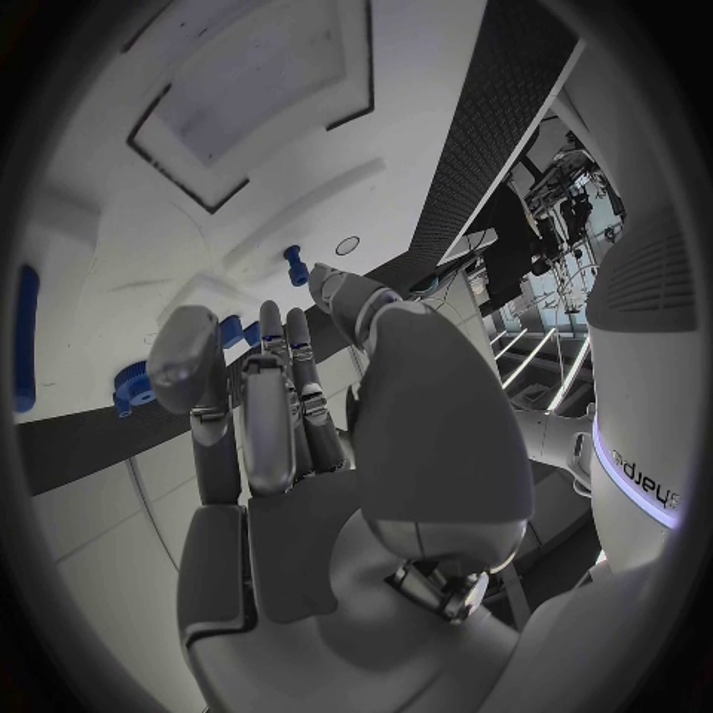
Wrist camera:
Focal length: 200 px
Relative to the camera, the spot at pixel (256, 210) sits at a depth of 85 mm.
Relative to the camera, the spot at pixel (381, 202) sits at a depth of 134 mm.
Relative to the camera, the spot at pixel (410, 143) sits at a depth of 91 mm.
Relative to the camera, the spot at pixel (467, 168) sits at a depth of 137 mm.
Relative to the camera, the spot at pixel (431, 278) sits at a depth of 560 mm.
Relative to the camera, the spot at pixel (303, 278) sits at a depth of 125 mm.
